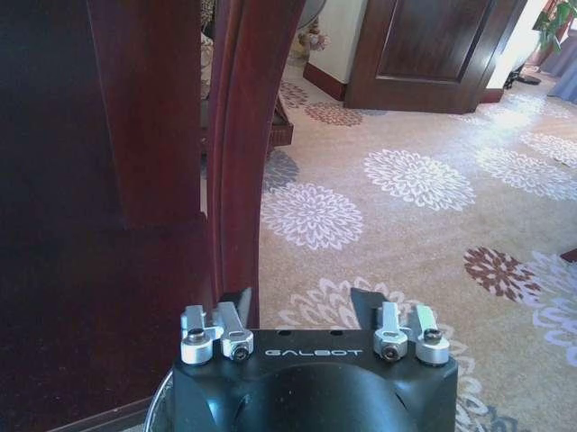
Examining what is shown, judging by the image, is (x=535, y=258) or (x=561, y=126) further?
(x=561, y=126)

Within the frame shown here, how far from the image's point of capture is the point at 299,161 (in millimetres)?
1326

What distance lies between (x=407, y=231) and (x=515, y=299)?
331 millimetres

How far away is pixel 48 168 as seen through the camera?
68.4 cm

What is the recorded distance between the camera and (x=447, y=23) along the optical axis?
173.1 cm

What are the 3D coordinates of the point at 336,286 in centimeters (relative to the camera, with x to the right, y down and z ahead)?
(12.7, 17.0, 87.5)

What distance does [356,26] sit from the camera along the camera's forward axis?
1.722m

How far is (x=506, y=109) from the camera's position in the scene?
226.6 centimetres

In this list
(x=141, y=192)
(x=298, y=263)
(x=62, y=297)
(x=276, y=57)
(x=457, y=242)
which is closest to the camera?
(x=276, y=57)

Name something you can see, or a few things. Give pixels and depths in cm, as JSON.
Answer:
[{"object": "table leg", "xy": [239, 135], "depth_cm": 41.2}]

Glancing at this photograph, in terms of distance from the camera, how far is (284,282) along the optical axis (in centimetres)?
86.2

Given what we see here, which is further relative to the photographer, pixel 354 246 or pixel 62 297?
pixel 354 246

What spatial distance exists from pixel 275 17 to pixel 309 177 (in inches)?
37.03

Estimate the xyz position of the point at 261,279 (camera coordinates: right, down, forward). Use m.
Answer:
(-0.057, 0.149, 0.859)

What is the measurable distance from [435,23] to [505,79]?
97.3cm

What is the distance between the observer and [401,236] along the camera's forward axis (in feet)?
3.497

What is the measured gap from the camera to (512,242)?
1129 millimetres

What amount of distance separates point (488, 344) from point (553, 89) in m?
2.924
